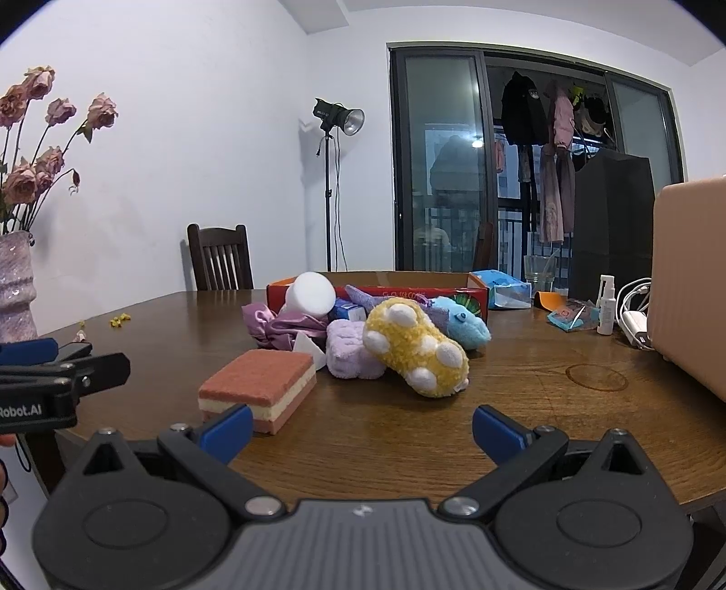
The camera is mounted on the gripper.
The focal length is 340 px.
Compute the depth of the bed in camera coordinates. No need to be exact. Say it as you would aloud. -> Can't see any bed
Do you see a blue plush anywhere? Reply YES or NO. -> YES
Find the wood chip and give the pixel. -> No wood chip visible
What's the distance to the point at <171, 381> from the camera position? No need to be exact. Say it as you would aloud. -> Thirty-three centimetres
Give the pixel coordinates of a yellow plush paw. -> <415, 347>
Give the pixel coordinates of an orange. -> No orange visible
